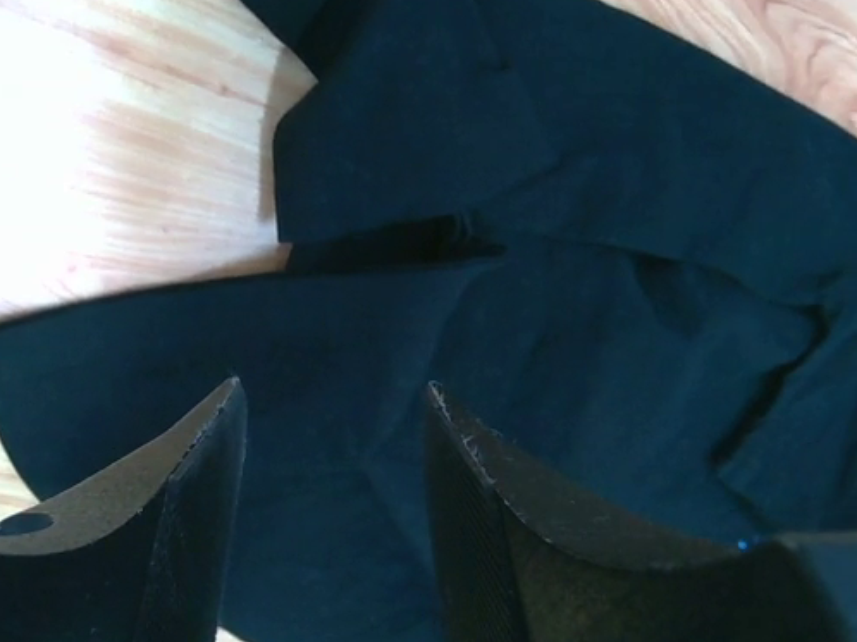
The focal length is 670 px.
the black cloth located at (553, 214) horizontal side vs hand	right
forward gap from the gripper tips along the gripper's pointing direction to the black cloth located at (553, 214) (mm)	141
